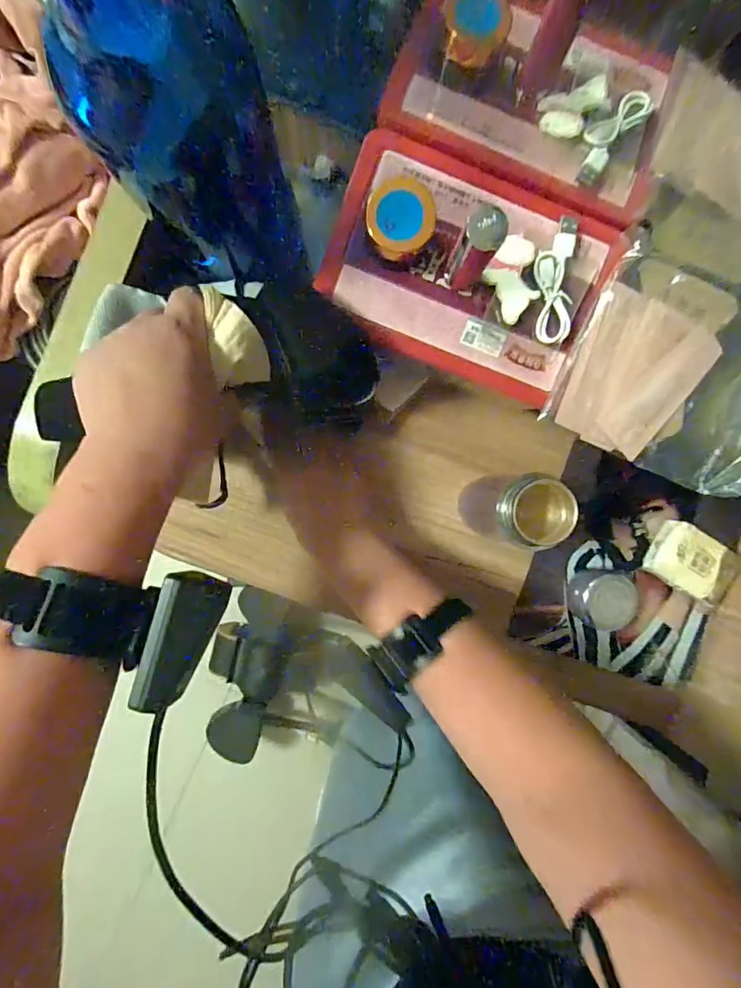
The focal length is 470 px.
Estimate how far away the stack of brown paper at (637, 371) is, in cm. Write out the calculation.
Edges: (671, 305), (599, 447)
Actual size ≈ 11.5 cm
Apparent size = √((671 - 599)² + (447 - 305)²) = 159 px
Depth = focal length × actual size / apparent size = 470 × 11.5 / 159 = 34.0 cm
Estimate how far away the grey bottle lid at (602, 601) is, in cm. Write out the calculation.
Edges: (566, 601), (639, 601)
Actual size ≈ 6.9 cm
Apparent size = 639 - 566 = 73 px
Depth = focal length × actual size / apparent size = 470 × 6.9 / 73 = 44.4 cm
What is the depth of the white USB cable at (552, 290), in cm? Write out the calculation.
Edges: (563, 216), (553, 347)
Actual size ≈ 9.1 cm
Apparent size = √((563 - 553)² + (347 - 216)²) = 131 px
Depth = focal length × actual size / apparent size = 470 × 9.1 / 131 = 32.6 cm
